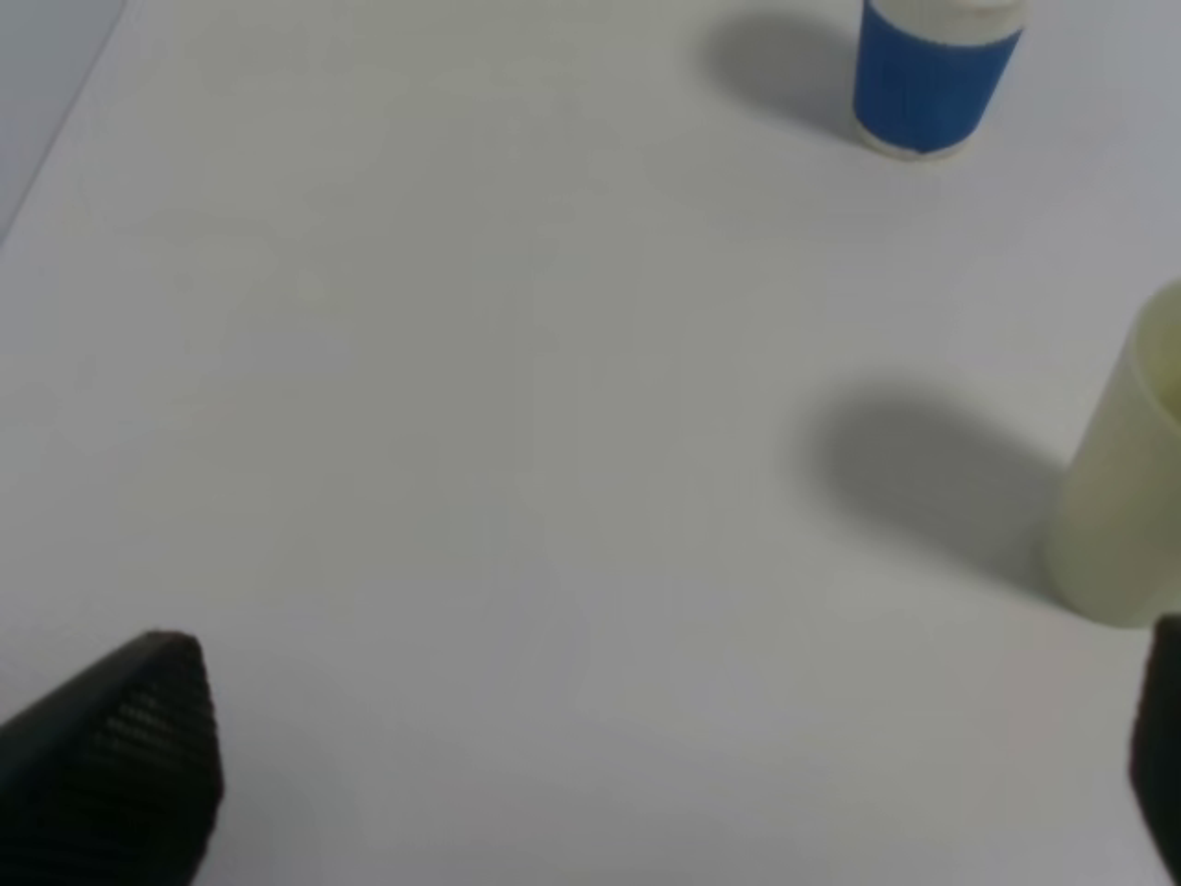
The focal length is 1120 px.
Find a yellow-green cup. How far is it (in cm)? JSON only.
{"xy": [1122, 499], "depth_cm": 30.6}
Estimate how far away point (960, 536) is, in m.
0.371
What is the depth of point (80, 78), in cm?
53.3
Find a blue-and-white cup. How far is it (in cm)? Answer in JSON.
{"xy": [932, 85], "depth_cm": 44.7}
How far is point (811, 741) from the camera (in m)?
0.326
